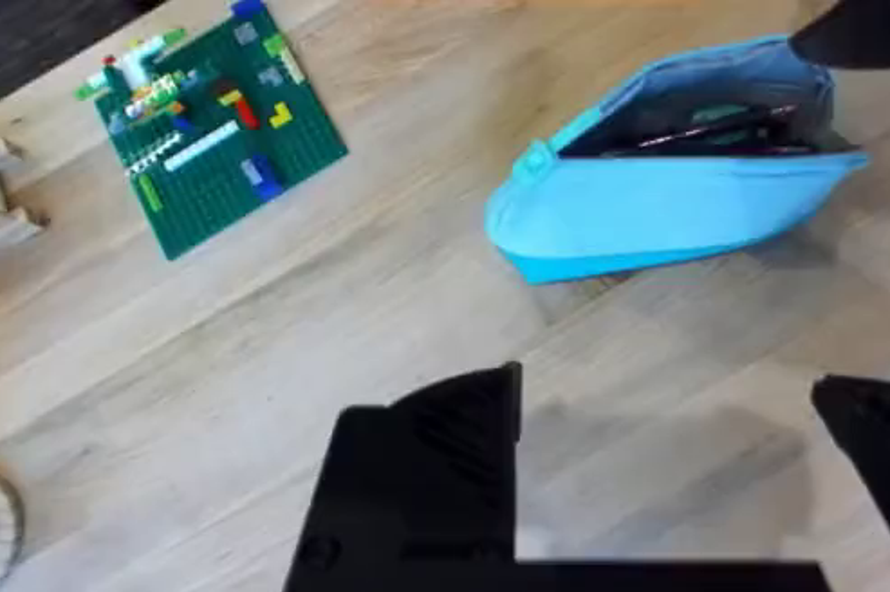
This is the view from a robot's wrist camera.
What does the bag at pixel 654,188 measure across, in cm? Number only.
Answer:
12.2
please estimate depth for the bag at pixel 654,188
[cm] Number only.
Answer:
38.0
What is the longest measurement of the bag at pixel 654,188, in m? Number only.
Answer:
0.227
